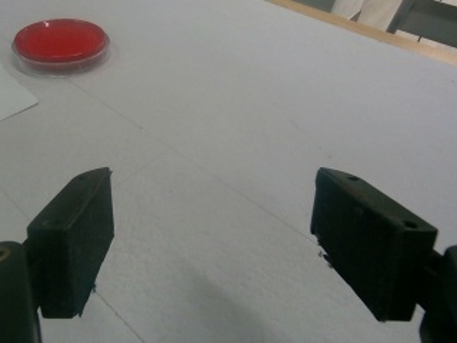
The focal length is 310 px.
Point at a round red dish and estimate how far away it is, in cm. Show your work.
Position in the image: (57, 45)
Edges: (13, 45), (106, 45)
Size in the image = 106 - 13 = 93 px
True size ≈ 7.5 cm
Depth = focal length · true size / size in the image = 310 · 7.5 / 93 = 25.0 cm
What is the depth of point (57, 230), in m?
0.065
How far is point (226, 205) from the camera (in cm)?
17.5
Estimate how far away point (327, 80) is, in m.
0.278
